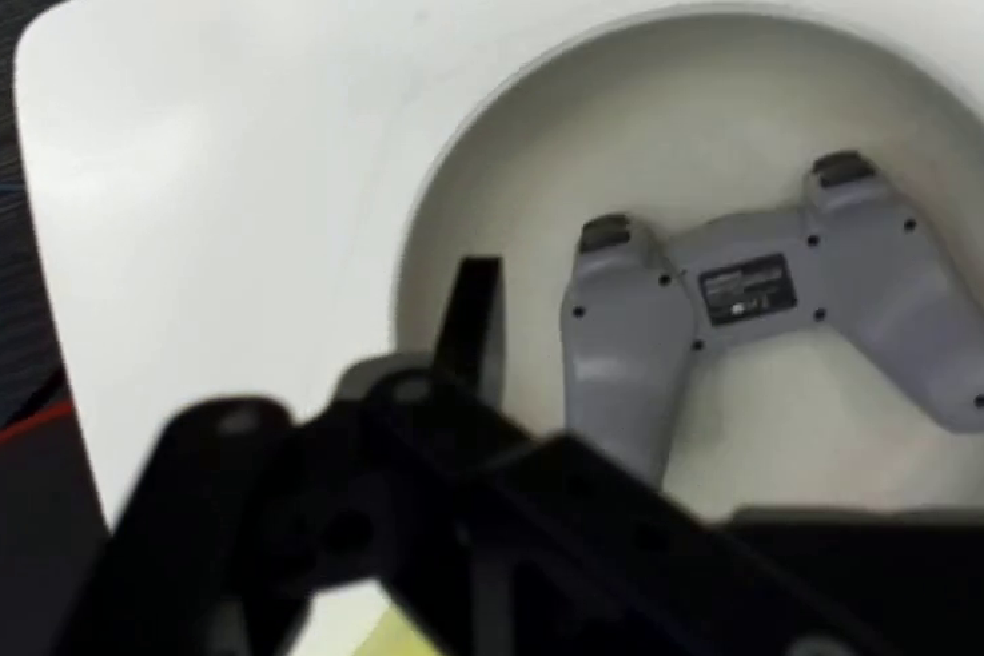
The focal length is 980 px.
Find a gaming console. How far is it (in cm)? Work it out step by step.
Position in the image: (763, 297)
Edges: (562, 344), (958, 284)
Span in the image = sqrt((958 - 562)^2 + (344 - 284)^2) = 401 px
Physical span: about 13.1 cm
Distance from the camera = focal length * physical span / span in the image = 980 * 13.1 / 401 = 32.0 cm
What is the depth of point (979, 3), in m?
0.343
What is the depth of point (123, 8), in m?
0.367
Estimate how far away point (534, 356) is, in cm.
37.0
